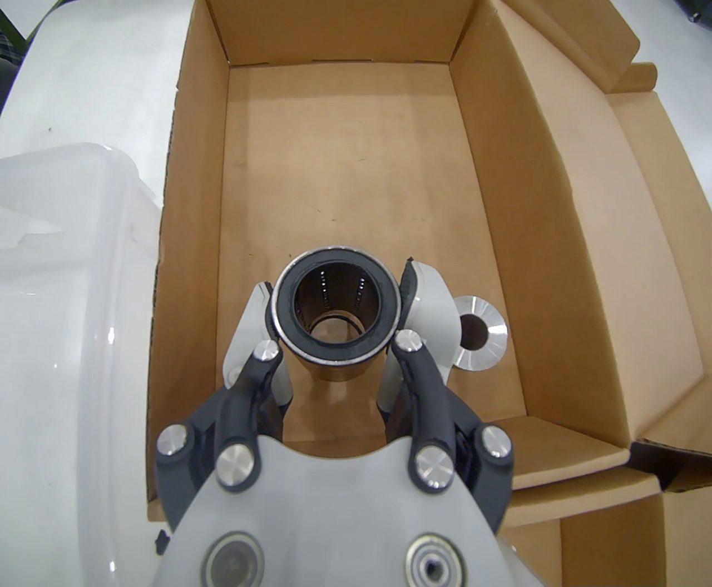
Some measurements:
Prompt: need width of the black-rimmed bearing located at (x=336, y=350)
Use cm.
Response: 5.2

Prompt: please estimate depth for the black-rimmed bearing located at (x=336, y=350)
Use cm.
Response: 10.0

